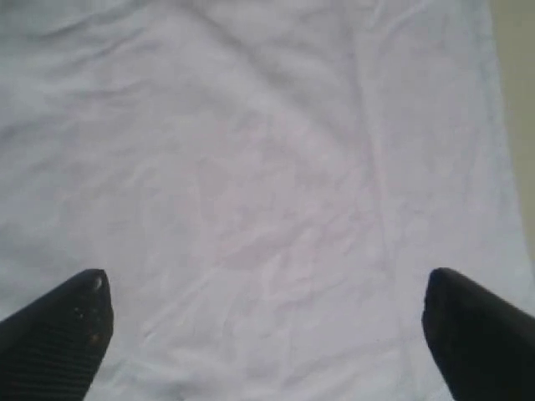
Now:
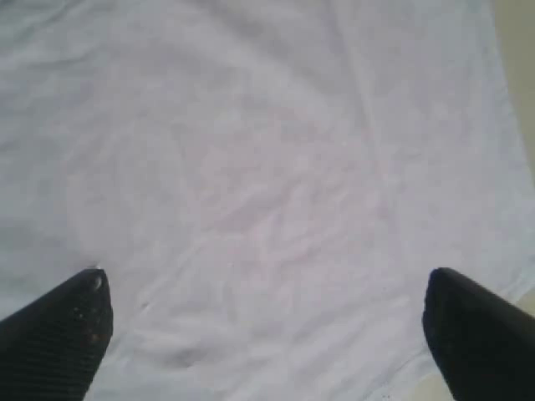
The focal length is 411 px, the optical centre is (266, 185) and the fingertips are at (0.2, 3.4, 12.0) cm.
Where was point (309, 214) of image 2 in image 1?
[314, 258]
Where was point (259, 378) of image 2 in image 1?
out of view
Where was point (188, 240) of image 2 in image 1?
[197, 273]
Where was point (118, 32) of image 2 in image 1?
[156, 71]
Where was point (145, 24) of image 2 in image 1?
[182, 65]
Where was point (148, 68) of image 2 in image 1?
[179, 106]
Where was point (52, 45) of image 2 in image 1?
[95, 78]
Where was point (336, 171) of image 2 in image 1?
[343, 219]
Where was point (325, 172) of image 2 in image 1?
[332, 219]
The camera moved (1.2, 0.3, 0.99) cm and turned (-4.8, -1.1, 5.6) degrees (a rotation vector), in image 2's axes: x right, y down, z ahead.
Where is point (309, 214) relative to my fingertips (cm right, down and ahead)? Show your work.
Same point in image 1: (314, 258)
Lens distortion: small
Corrected for the turn = (314, 258) rotated by (4.8, 1.1, -5.6) degrees = (327, 218)
Shift in x = 327 − 309 = 18 px
Pixels from centre = 327 − 266 = 61 px
Depth = (focal length × move right − pixels from centre × move ahead) / shift = (411 × 1.2 − 61 × 0.99) / 18 = (493.2 − 60.39) / 18 = 432.81 / 18 = 24.0 cm
Right of the camera = (x − centre x) × depth / focal length = (309 − 266) × 24.0 / 411 = 2.5 cm
Down from the camera = (y − centre y) × depth / focal length = (214 − 185) × 24.0 / 411 = 1.7 cm
Offset = (right, down, depth) − fingertips = (2.5, 1.7, 24.0) − (0.2, 3.4, 12.0) = (2.3, -1.7, 12.0) cm
Between the fingers? no
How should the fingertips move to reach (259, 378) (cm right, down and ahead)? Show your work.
Same point in image 1: out of view, so can't triangulate
Estimated depth ≈ 25.1 cm
Right of the camera = (x − centre x) × depth / focal length = (259 − 266) × 25.1 / 411 = -0.4 cm
Down from the camera = (y − centre y) × depth / focal length = (378 − 185) × 25.1 / 411 = 11.8 cm
Offset = (right, down, depth) − fingertips = (-0.4, 11.8, 25.1) − (0.2, 3.4, 12.0) = (-0.6, 8.4, 13.1) cm
Between the fingers? no
